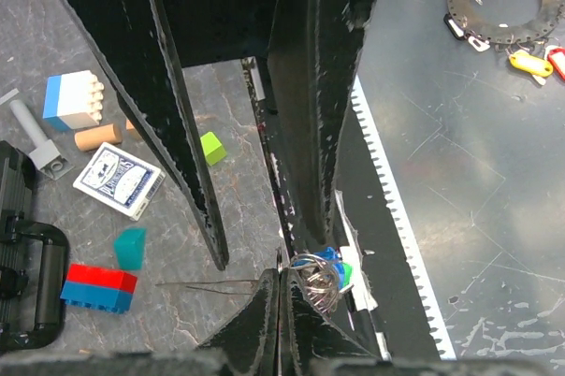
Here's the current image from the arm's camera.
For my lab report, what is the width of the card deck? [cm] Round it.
7 centimeters

